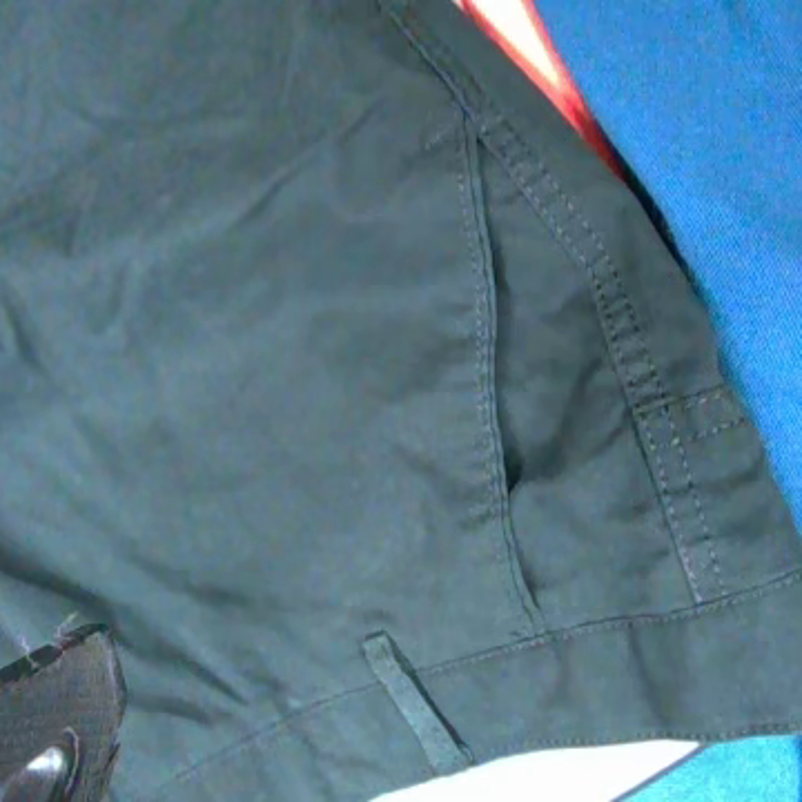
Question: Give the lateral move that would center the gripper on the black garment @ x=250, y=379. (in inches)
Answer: 3 left

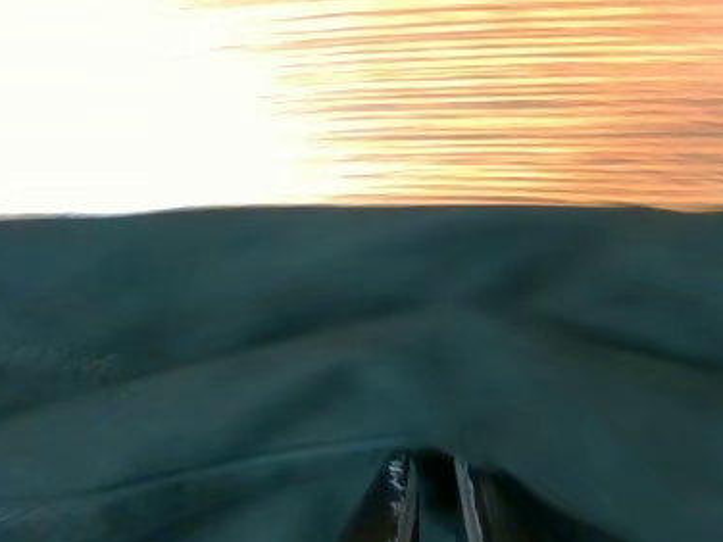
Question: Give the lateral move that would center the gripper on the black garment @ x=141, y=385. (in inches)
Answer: 3 left

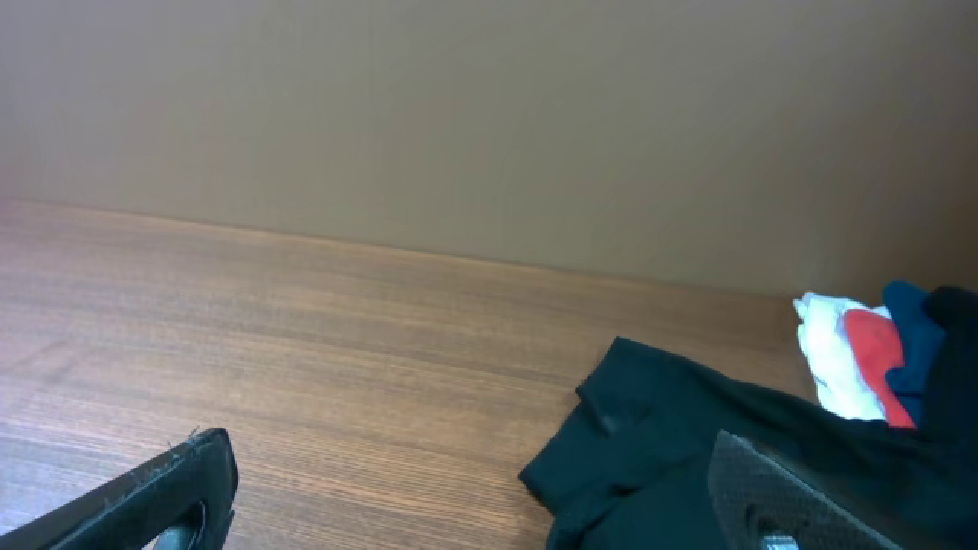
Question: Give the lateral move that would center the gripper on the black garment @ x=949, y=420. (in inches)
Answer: 13 right

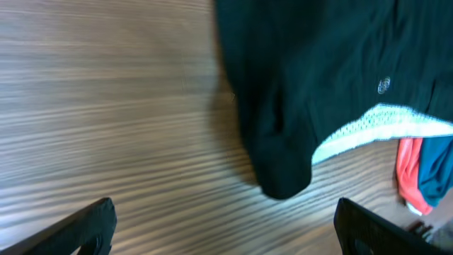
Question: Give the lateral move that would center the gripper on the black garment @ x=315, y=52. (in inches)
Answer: 3 right

